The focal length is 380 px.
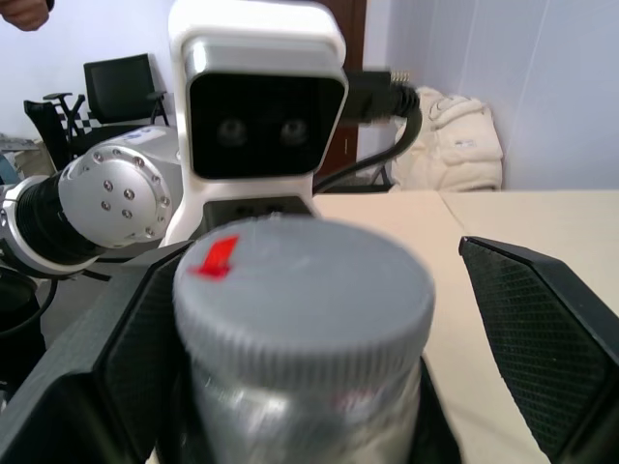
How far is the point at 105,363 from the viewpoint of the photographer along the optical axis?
0.056 m

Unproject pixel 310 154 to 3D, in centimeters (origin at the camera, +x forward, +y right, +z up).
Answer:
(11.8, 0.2, 2.4)

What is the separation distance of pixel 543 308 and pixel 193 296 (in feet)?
0.208

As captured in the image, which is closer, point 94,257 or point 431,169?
point 94,257

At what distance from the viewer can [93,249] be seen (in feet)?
0.792

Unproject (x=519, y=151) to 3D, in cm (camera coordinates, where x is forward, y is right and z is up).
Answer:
(92.5, 53.0, 19.6)

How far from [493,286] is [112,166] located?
19.2cm

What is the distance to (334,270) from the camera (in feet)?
0.243

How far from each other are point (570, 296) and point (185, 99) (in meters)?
0.094

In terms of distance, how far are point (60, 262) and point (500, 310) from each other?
258 mm

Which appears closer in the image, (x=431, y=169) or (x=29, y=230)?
(x=29, y=230)

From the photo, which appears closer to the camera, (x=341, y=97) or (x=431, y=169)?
(x=341, y=97)

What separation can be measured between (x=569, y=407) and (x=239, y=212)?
0.101 m

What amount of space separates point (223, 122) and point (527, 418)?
0.319ft

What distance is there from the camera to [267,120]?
0.343 feet

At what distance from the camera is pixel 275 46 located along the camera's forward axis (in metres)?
0.099

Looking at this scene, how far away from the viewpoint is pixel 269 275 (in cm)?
7.2

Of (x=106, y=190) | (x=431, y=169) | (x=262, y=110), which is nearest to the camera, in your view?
(x=262, y=110)

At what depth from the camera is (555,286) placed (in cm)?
6.8

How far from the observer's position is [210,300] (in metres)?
0.068

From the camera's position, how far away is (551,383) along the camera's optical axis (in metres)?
0.066

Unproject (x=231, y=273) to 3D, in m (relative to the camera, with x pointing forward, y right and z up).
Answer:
(0.073, -0.014, -0.008)

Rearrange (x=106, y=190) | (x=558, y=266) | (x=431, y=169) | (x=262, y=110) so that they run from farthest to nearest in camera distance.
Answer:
(x=431, y=169) → (x=106, y=190) → (x=262, y=110) → (x=558, y=266)
